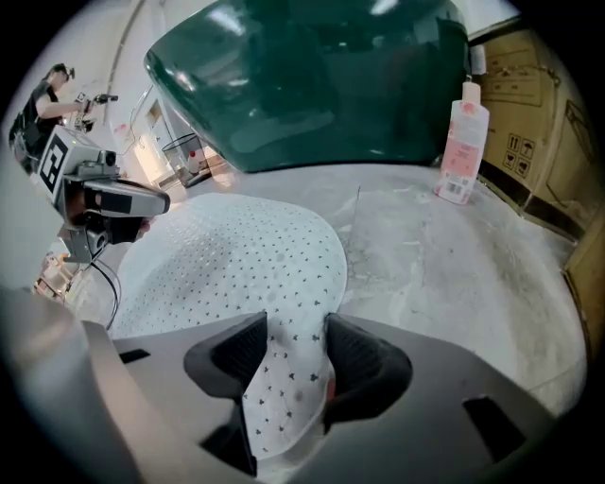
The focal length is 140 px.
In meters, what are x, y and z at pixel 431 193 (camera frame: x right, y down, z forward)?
(0.253, -0.100, 0.214)

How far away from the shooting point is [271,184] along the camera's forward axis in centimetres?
35.7

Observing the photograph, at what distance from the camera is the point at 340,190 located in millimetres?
265

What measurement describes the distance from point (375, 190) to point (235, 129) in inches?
17.01

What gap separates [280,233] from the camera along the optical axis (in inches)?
7.57

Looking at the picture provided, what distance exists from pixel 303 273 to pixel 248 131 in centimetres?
45.0

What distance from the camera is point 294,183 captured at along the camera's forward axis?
329mm

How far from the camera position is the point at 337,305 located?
0.11 meters

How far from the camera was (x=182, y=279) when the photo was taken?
0.16 meters

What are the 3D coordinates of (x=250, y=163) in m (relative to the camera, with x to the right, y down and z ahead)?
(-0.178, -0.285, 0.444)

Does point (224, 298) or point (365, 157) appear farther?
point (365, 157)

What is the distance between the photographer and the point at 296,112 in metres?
0.28

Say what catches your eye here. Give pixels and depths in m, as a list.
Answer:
- mat (236, 254): 0.179 m

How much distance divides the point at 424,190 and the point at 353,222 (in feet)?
0.64

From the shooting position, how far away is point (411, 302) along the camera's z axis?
0.10 m

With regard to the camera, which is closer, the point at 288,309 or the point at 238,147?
the point at 288,309

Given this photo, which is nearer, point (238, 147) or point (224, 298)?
point (224, 298)

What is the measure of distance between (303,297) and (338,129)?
0.40m
